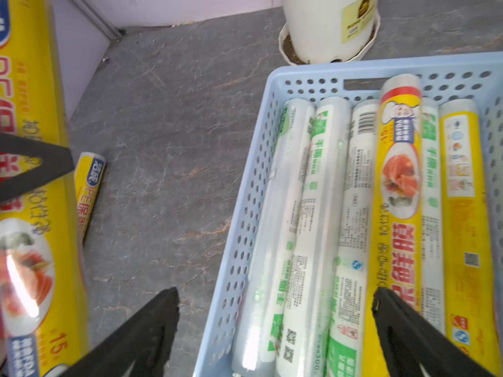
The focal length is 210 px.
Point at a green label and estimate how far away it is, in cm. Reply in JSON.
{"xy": [340, 354], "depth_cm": 18.7}
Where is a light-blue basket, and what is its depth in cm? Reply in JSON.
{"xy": [489, 77], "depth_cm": 21.4}
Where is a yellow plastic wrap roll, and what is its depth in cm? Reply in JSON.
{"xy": [468, 258], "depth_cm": 19.1}
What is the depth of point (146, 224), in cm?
35.0
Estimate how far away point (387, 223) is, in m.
0.18
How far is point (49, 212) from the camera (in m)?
0.13
